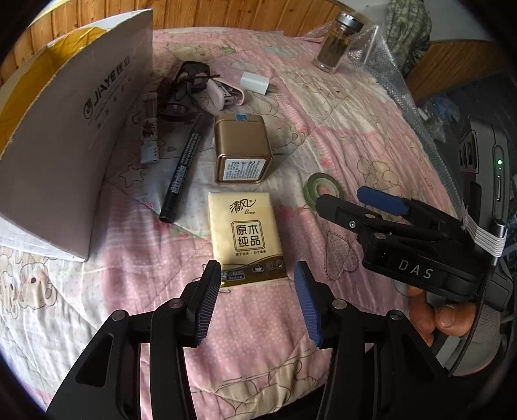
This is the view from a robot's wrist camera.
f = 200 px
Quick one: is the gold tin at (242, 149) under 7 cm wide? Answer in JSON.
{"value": true}
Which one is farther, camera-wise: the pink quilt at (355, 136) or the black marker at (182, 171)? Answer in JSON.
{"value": "pink quilt"}
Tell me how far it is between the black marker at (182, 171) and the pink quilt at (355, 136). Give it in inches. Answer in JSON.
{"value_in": 10.9}
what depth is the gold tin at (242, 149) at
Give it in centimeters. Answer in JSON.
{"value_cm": 15.5}
